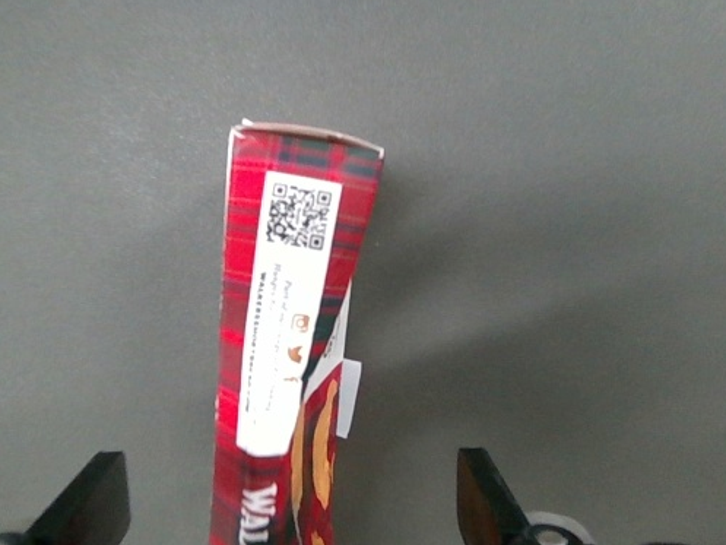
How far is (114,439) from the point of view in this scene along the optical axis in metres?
0.254

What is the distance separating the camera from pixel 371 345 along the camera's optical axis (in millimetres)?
255

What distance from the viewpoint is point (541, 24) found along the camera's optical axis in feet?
0.781

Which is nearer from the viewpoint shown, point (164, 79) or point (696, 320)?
point (164, 79)

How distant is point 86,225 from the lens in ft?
0.781

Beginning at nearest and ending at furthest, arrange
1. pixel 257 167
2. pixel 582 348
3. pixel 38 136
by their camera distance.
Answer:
pixel 257 167 → pixel 38 136 → pixel 582 348

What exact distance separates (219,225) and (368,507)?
148mm

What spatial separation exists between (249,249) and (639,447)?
22.4 centimetres

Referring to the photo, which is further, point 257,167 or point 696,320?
point 696,320

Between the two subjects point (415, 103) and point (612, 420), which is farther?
point (612, 420)

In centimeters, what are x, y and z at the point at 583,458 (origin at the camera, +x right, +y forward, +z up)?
(10.2, 27.0, -8.7)

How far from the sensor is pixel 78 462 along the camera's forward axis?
0.254m

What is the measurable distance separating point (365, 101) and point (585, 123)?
0.307ft

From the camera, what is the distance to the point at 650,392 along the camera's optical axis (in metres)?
0.267

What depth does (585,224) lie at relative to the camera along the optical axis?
0.828 feet

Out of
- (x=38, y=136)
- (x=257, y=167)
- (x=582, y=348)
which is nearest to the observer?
(x=257, y=167)

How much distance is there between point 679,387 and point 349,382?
0.151 m

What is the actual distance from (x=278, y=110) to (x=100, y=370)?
14.0 centimetres

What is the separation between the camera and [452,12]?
0.235 m

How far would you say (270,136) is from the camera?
0.432ft

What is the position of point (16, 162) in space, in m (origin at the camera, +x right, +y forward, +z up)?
(-0.148, 0.232, 0.047)

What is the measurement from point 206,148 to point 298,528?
15.4 centimetres

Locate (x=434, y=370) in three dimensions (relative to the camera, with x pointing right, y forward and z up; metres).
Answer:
(0.032, 0.259, -0.044)
